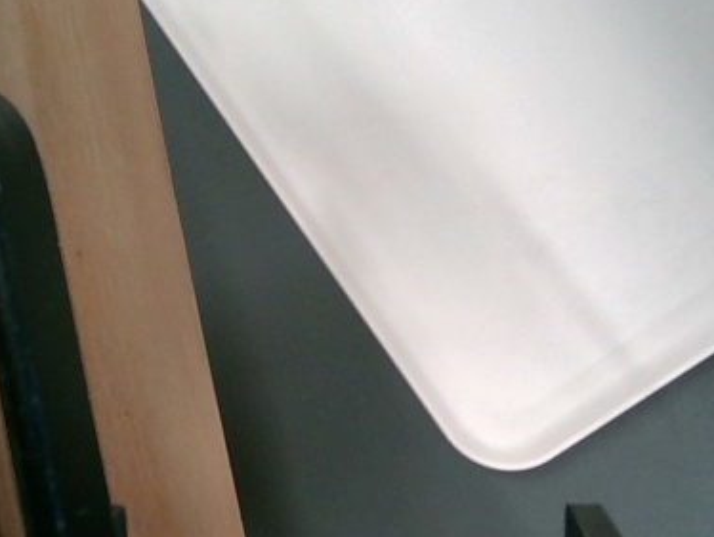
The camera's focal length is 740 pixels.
How much further from the camera does pixel (x=350, y=507) appear to be than pixel (x=644, y=381)?
A) 5.2 centimeters
B) 9.9 centimeters
A) 5.2 centimeters
How far is pixel (x=585, y=444) from where the picture was taken?
A) 33.9 centimeters
B) 51.8 centimeters
C) 22.2 centimeters
A) 33.9 centimeters
I'd like to know the distance between pixel (x=644, y=381) and pixel (x=676, y=31).
A) 27.3 centimeters
B) 15.6 centimeters
C) 48.0 centimeters
B) 15.6 centimeters
How far is pixel (x=392, y=188) away from pixel (x=590, y=176)?
A) 18.9 centimeters
B) 9.4 centimeters
B) 9.4 centimeters
